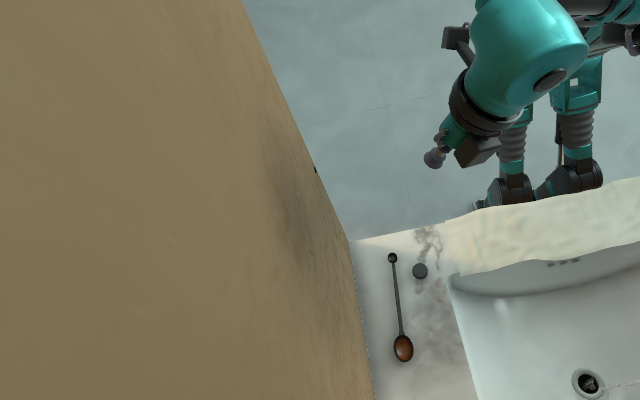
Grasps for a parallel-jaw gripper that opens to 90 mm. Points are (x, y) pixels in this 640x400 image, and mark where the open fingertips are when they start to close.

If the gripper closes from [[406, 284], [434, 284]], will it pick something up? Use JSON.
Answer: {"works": false, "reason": "misses"}

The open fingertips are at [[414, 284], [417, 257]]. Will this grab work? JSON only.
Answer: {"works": true}

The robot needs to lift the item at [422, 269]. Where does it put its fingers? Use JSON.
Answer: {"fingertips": [[406, 271], [433, 271]]}

